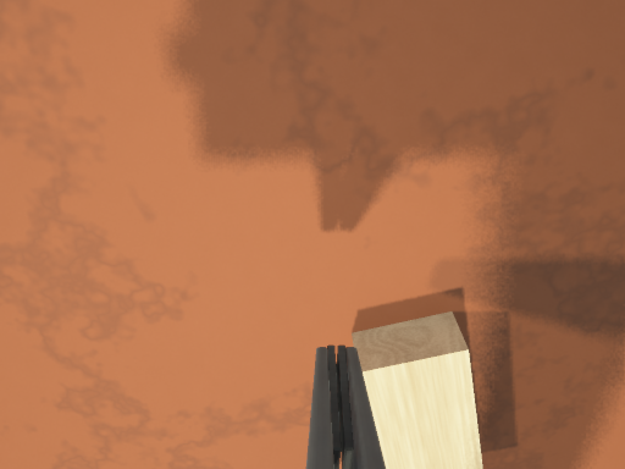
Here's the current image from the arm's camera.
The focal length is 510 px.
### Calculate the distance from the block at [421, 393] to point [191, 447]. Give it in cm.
10.8 centimeters

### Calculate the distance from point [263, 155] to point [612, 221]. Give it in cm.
12.1 centimeters

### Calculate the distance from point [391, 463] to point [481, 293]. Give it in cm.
7.8 centimeters

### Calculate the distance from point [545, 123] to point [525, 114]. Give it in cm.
0.7 centimeters

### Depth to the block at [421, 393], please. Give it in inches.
7.3 inches

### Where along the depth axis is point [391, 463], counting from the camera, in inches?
8.0 inches

